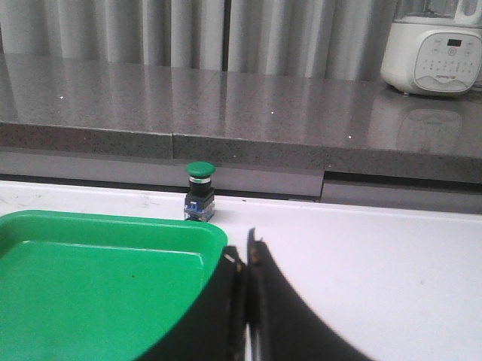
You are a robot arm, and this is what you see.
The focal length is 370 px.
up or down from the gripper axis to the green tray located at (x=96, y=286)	Down
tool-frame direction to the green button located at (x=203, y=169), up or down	Down
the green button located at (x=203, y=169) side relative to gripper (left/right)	Left
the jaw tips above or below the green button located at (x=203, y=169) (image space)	Below
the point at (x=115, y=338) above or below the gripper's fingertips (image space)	Below
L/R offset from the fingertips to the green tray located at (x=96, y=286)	Left by 14.5 cm
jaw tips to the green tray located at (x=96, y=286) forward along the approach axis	20.6 cm
